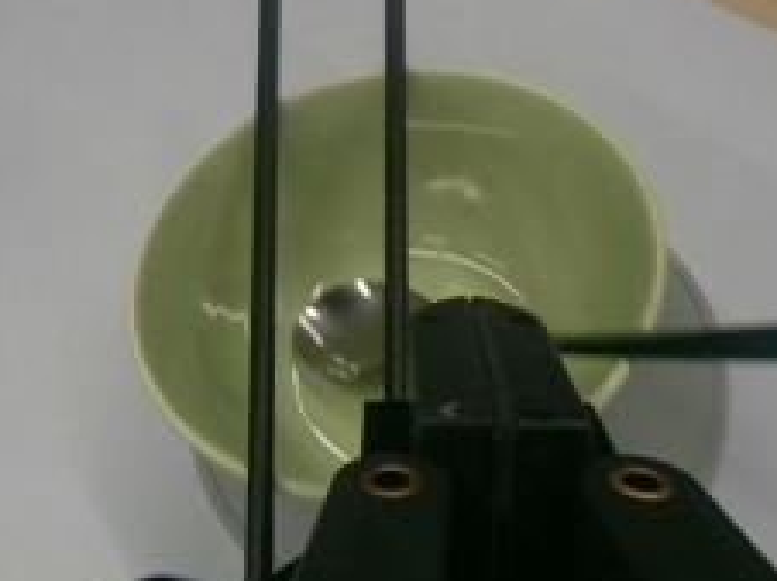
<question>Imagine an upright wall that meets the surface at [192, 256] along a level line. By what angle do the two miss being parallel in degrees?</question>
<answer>15 deg</answer>
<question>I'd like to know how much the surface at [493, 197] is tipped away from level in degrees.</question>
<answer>67 deg</answer>
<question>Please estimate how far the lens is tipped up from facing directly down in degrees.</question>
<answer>36 deg</answer>
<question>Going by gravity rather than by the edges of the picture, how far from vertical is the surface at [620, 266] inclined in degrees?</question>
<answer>19 deg</answer>
